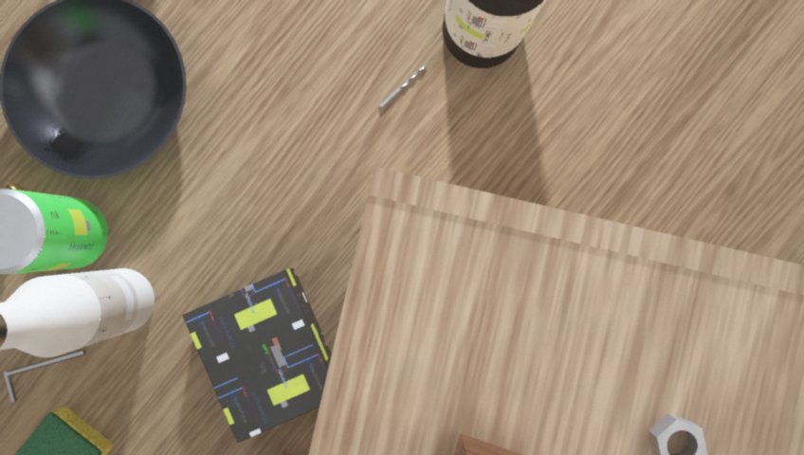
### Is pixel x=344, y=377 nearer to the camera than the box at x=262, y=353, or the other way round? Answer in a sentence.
In this photo, of the box at x=262, y=353 and pixel x=344, y=377, the one closer to the camera is pixel x=344, y=377.

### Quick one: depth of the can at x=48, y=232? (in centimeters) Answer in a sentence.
The camera sees the can at x=48, y=232 at a depth of 53.2 cm.

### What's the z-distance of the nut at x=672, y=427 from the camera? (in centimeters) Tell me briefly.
The camera depth at the nut at x=672, y=427 is 28.6 cm.

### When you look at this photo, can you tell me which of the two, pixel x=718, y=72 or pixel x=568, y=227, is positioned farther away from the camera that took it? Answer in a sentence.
Between pixel x=568, y=227 and pixel x=718, y=72, the one that lies farther from the camera is pixel x=718, y=72.

